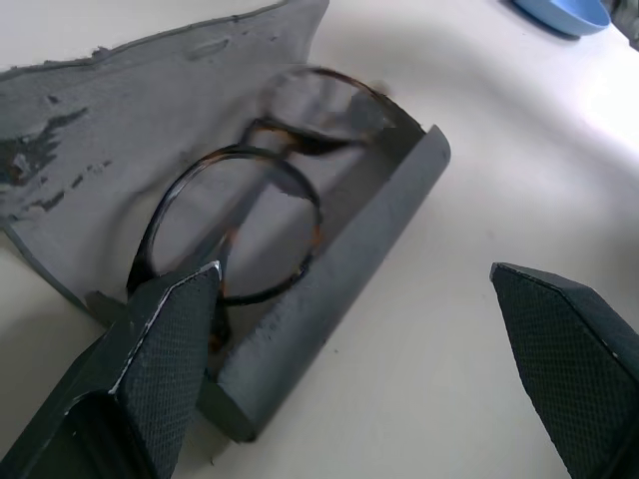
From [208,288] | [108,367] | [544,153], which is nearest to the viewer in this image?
[108,367]

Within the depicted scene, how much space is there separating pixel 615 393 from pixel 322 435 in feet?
0.26

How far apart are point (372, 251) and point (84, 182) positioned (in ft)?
0.32

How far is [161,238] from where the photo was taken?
0.12 m

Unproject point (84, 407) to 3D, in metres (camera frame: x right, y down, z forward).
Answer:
(-0.033, 0.023, 0.055)

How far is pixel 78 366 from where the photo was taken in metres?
0.06

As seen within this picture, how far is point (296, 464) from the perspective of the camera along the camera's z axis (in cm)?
10.9

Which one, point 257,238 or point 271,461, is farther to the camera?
point 257,238

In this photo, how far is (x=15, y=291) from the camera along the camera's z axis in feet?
0.34

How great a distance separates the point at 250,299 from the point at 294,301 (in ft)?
0.05

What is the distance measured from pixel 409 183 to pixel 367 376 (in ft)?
0.25

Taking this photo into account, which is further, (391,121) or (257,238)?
(391,121)

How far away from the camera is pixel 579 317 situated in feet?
0.23

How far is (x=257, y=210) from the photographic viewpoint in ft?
0.44

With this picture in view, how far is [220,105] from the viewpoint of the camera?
0.15m

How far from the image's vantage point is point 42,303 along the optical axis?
106 millimetres

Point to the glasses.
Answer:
(261, 201)

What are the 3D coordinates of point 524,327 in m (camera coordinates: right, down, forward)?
(0.046, 0.019, 0.087)
